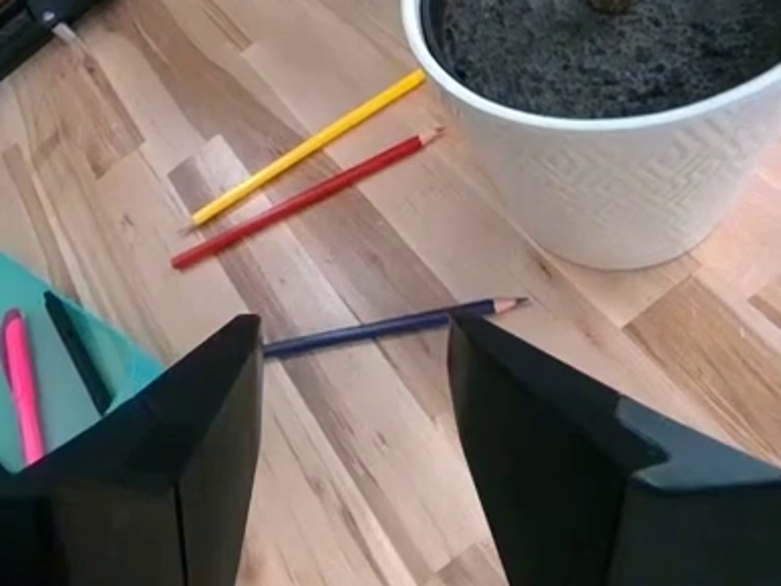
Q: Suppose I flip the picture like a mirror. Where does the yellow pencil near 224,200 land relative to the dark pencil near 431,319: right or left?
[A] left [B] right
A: B
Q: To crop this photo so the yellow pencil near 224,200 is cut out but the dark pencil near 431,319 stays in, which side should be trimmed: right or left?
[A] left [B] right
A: A
